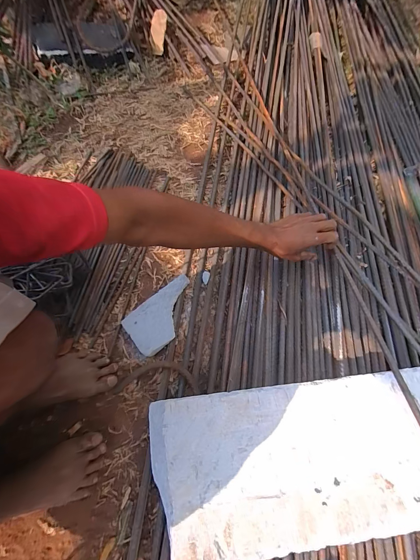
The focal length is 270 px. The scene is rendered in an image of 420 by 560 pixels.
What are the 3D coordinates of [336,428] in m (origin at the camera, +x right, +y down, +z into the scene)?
(0.191, 0.223, 0.405)

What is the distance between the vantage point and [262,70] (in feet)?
3.356

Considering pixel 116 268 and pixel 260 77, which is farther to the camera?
pixel 260 77

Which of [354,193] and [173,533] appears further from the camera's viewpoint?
[354,193]

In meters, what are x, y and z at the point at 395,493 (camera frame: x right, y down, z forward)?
(0.256, 0.293, 0.370)

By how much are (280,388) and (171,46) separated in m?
1.428

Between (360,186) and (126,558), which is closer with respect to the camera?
(126,558)

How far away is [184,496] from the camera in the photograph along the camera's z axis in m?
0.369

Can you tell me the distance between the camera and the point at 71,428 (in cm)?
53.3

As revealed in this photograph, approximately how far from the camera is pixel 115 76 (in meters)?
1.052

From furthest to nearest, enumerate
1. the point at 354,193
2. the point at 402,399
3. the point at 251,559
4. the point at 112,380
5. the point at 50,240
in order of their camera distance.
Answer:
the point at 354,193
the point at 112,380
the point at 402,399
the point at 251,559
the point at 50,240

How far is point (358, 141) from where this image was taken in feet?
2.795

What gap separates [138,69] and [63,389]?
122.9 centimetres

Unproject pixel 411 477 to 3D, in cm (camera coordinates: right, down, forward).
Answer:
(28.4, 27.8, 37.8)

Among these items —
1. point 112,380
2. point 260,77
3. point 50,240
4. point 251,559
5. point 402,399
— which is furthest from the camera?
point 260,77

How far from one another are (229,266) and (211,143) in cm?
46.6

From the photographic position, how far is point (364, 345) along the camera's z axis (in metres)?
0.566

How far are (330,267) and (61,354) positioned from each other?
638mm

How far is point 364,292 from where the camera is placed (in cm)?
61.0

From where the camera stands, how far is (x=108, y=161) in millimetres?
820

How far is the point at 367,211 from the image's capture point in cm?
71.4

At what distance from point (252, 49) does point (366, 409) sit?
1.383 meters

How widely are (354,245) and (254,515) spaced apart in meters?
0.595
